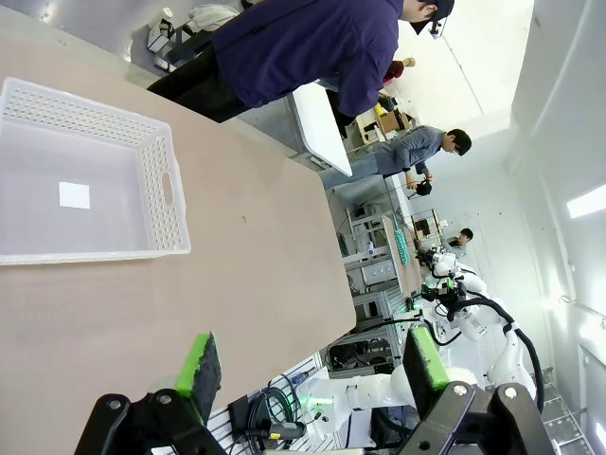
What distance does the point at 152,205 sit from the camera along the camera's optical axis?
50.6 cm

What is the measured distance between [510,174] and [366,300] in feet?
10.165

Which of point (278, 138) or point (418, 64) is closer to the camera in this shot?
point (278, 138)

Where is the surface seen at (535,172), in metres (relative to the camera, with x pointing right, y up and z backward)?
(3.130, 0.794, -3.820)

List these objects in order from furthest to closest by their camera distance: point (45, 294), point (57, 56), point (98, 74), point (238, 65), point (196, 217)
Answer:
1. point (238, 65)
2. point (196, 217)
3. point (98, 74)
4. point (57, 56)
5. point (45, 294)

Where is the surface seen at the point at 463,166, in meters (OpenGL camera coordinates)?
(2.431, 0.992, -4.726)

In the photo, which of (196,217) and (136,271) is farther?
(196,217)

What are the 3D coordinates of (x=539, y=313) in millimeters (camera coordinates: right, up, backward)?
(3539, -1209, -4171)

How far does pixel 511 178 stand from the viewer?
4404mm

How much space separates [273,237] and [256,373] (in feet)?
1.102

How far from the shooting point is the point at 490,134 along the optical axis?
4.355 metres

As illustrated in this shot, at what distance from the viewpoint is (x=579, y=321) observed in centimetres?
302.6

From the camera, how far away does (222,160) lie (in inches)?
28.64

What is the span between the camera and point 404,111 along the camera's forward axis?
4801 millimetres

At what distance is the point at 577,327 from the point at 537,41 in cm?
334.4

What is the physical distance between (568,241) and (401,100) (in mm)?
3040

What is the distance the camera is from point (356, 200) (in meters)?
4.113

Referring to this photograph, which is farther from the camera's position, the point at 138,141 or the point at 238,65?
the point at 238,65

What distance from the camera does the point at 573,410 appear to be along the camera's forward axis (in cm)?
302.3

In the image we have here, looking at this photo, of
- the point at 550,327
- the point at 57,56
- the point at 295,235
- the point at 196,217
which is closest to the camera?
the point at 57,56

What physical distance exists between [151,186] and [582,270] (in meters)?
4.188

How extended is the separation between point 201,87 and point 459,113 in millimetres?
4416

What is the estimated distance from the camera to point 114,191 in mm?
454
